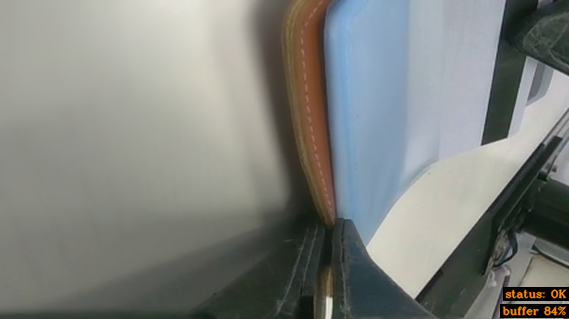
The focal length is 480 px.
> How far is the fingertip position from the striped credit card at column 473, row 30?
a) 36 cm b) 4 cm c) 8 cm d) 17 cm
c
